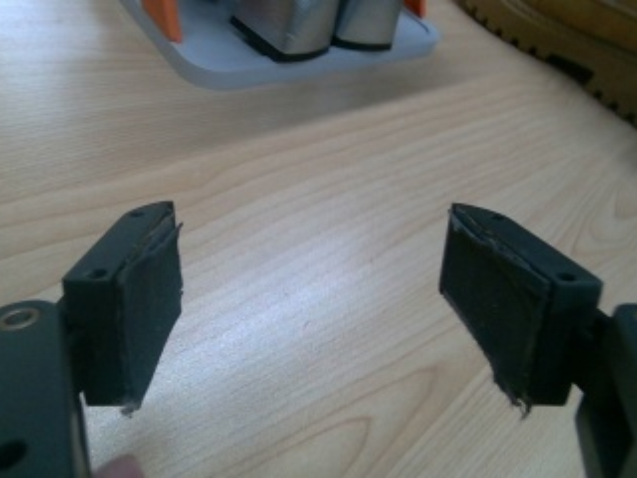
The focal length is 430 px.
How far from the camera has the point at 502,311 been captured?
8.8 centimetres

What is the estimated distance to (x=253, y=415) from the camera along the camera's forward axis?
0.479ft

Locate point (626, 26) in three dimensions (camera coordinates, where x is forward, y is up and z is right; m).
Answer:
(0.388, 0.181, 0.261)

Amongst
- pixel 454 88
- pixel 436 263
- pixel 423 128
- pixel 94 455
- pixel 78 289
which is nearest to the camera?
pixel 78 289

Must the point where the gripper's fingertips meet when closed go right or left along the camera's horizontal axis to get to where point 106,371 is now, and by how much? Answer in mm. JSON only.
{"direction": "left", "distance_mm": 33}

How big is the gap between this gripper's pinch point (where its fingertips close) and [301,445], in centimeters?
8.4

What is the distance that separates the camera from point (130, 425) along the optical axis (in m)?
0.13

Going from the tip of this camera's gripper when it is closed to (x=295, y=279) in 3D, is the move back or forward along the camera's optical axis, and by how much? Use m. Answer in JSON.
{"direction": "forward", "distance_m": 0.078}

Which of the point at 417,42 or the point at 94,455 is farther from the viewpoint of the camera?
the point at 417,42

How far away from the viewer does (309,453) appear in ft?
0.48

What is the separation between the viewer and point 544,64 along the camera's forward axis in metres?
0.45

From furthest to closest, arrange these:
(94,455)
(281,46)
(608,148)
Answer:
(608,148)
(281,46)
(94,455)

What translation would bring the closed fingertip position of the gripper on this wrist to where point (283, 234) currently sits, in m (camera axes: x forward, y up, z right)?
(0.090, -0.002, -0.012)

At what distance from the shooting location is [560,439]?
186 millimetres

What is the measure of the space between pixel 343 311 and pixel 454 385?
0.05m

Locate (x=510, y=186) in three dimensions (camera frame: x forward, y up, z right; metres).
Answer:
(0.289, 0.034, 0.123)

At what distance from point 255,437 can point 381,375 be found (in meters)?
0.06

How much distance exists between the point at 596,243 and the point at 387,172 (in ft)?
0.47

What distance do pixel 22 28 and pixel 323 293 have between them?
0.21 metres

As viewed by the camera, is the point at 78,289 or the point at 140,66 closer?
the point at 78,289

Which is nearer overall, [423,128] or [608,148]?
[423,128]

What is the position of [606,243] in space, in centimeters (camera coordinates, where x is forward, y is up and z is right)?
(28.7, -0.3, 18.1)

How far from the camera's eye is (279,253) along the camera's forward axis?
190 millimetres

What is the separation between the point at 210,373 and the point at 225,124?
13.5cm

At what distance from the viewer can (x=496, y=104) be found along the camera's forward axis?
35.5 cm

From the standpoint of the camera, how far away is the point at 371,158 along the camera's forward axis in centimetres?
25.5

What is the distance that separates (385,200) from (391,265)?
0.04 metres
